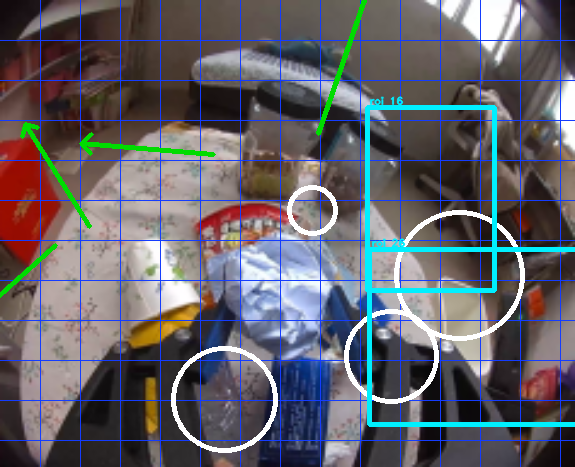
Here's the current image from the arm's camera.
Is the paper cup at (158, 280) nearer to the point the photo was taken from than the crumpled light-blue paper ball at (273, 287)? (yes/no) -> no
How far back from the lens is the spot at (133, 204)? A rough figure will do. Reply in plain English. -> The distance from the camera to the spot at (133, 204) comes out to 10 inches.
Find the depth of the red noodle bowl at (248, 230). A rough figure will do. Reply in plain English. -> Measured from the camera, the red noodle bowl at (248, 230) is 9 inches away.
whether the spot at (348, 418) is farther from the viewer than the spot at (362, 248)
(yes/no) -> no
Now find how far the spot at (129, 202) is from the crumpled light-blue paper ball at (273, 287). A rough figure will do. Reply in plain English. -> The Euclidean distance from the crumpled light-blue paper ball at (273, 287) to the spot at (129, 202) measures 11 inches.
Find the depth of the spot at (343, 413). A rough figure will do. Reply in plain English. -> In this image, the depth of the spot at (343, 413) is roughly 8 inches.
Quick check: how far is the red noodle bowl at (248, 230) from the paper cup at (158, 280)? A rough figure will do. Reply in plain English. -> The vector from the red noodle bowl at (248, 230) to the paper cup at (158, 280) has a length of 4 inches.
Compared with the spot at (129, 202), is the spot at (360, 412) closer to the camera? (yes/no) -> yes
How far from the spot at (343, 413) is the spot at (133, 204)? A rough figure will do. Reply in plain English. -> The straight-line distance between the spot at (133, 204) and the spot at (343, 413) is 15 inches.
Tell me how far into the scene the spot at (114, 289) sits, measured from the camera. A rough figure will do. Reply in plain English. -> From where the picture was taken, the spot at (114, 289) is about 8 inches away.
